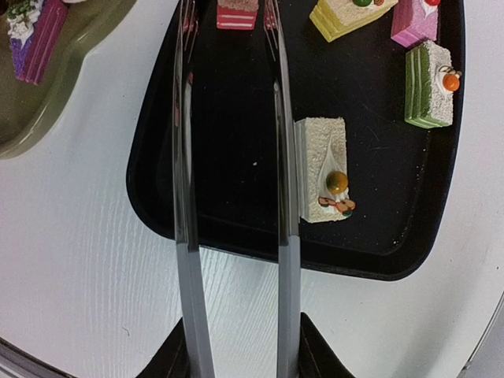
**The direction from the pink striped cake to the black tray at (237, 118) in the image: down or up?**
Down.

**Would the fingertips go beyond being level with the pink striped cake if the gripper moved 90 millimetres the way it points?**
No.

